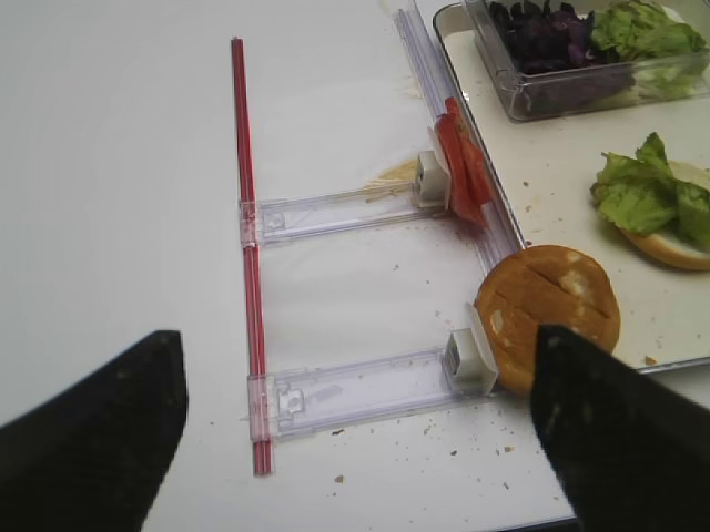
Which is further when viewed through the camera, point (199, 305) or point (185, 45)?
point (185, 45)

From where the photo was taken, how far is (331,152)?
44.6 cm

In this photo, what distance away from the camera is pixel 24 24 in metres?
0.560

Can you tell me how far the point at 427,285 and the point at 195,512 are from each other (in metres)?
0.195

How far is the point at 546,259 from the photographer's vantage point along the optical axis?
317 millimetres

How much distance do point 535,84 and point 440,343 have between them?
211mm

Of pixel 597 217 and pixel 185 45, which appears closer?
pixel 597 217

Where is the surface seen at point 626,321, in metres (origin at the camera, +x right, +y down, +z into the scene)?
(0.172, 0.053, 0.349)

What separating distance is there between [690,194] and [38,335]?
434 mm

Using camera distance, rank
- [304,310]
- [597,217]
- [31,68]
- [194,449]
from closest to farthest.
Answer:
[194,449], [304,310], [597,217], [31,68]

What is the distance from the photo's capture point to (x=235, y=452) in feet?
1.041

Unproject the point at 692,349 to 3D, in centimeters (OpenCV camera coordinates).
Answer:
(20.7, 6.8, 33.8)

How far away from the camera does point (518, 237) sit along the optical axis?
0.382m

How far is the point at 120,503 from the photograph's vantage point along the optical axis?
91mm

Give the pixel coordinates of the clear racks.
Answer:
[355,387]

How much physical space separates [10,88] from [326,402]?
42.4cm

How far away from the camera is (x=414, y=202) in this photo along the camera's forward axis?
41.2 cm

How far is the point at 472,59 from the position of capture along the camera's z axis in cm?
49.9
